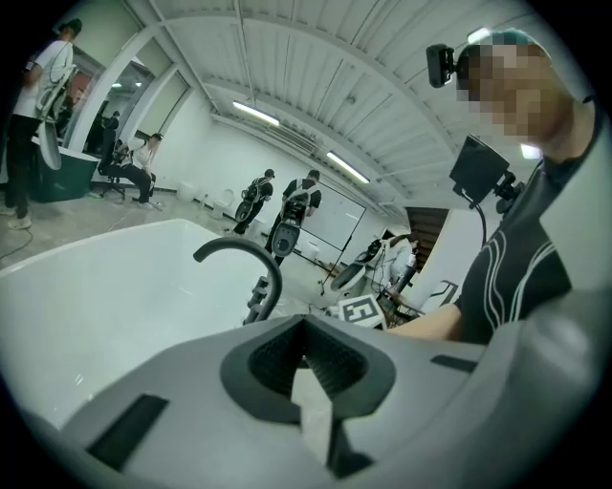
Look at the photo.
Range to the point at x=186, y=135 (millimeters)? Depth: 2415 mm.
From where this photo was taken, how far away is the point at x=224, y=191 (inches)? Estimated at 128.2 in.
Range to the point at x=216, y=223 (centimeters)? The depth is 297.3 cm.
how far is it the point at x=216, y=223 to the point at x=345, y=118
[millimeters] The distance is about 3302 mm.
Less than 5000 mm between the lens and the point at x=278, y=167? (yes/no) Yes.
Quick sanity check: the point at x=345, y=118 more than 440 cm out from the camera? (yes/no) No.
